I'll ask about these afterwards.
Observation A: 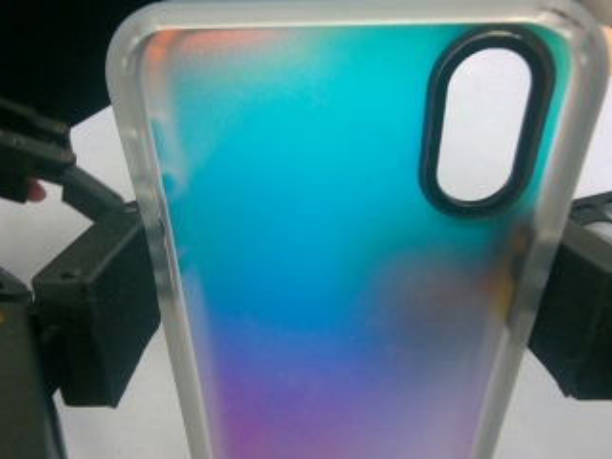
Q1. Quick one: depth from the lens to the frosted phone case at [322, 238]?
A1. Roughly 80mm

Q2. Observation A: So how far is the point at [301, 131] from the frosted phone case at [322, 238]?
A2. Roughly 21mm

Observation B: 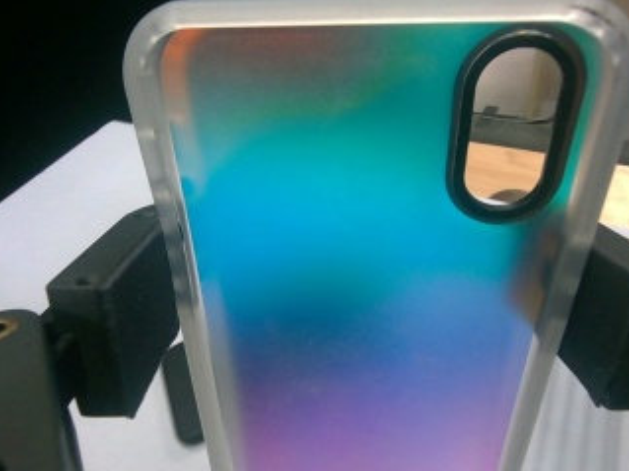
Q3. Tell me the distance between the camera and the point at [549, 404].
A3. Roughly 245mm

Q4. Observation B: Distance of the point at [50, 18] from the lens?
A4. Roughly 887mm

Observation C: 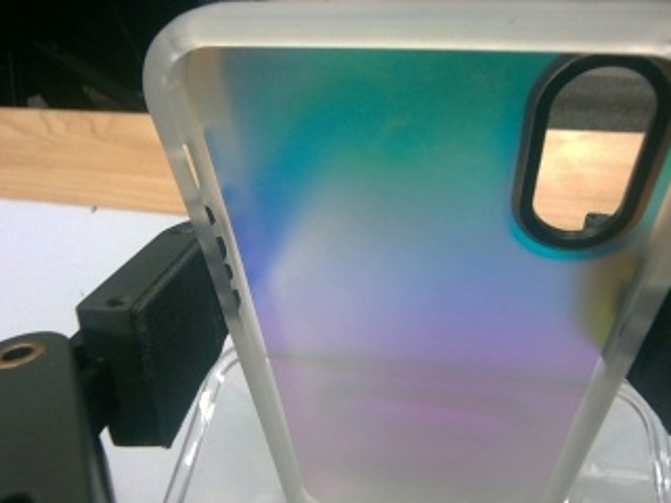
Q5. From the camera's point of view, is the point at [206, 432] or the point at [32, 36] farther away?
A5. The point at [32, 36]

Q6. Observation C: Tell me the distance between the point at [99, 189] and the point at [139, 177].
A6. Roughly 27mm

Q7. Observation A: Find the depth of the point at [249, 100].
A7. Roughly 69mm

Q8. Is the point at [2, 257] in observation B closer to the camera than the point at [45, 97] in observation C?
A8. Yes

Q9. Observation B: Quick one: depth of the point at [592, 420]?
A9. Roughly 234mm

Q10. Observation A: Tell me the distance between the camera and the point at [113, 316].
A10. Roughly 72mm

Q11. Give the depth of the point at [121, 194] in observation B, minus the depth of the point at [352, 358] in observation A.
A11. 401mm

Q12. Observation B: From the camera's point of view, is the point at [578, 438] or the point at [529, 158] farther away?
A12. The point at [529, 158]

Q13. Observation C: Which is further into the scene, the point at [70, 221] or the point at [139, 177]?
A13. The point at [139, 177]

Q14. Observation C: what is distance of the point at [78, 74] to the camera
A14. Roughly 1241mm

